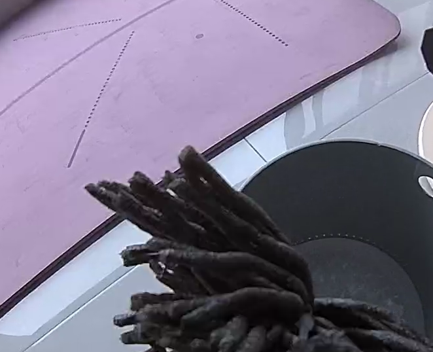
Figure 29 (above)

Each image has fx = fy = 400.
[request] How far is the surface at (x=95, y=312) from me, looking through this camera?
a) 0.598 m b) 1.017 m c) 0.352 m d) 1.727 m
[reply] a) 0.598 m
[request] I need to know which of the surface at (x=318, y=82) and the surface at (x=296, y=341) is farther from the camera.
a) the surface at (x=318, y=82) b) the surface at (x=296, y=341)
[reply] a) the surface at (x=318, y=82)
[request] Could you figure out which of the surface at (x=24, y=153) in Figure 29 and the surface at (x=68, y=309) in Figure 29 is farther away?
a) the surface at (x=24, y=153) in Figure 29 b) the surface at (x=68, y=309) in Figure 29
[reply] a) the surface at (x=24, y=153) in Figure 29
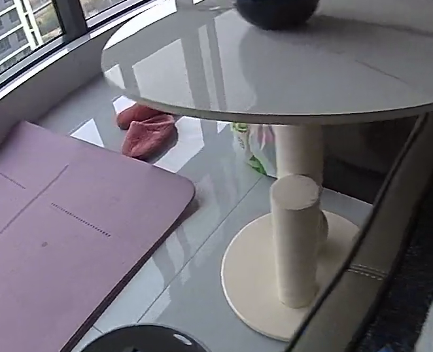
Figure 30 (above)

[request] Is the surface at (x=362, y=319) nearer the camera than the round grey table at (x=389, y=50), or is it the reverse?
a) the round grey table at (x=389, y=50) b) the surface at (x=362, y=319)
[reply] b) the surface at (x=362, y=319)
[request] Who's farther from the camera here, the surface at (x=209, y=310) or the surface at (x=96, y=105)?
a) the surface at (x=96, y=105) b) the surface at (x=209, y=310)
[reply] a) the surface at (x=96, y=105)
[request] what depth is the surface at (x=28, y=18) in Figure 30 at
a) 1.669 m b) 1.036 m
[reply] a) 1.669 m
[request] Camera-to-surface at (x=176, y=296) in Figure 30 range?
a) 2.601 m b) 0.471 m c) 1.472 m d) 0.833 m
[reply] d) 0.833 m
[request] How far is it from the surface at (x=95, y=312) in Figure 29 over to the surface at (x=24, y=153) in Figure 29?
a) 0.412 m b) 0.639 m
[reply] a) 0.412 m
